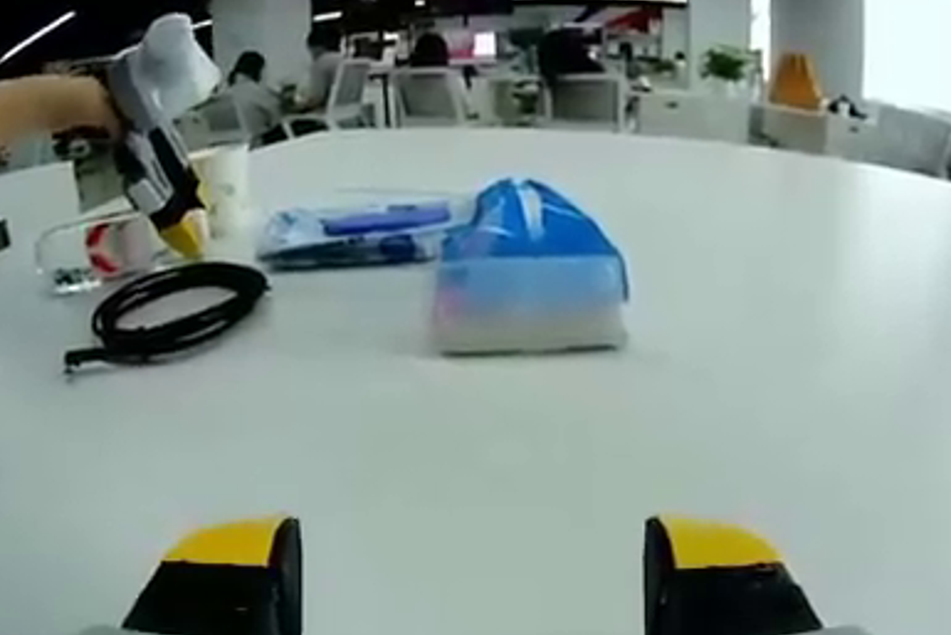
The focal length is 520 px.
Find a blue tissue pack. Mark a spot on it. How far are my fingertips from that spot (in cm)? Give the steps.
Where the fingertips would meet: pixel (500, 503), depth: about 12.8 cm
Blue tissue pack: pixel (532, 280), depth: about 26.9 cm
Forward = object depth - fingertip depth = 26.9 - 12.8 = 14.1 cm
Right of the fingertips: about 2.8 cm
Down from the fingertips: about -6.1 cm
Distance = sqrt(forward^2 + right^2 + down^2) = sqrt(14.1^2 + 2.8^2 + (-6.1)^2) = 15.6 cm
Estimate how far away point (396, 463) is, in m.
0.205
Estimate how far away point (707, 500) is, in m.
0.172
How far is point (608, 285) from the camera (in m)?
0.267
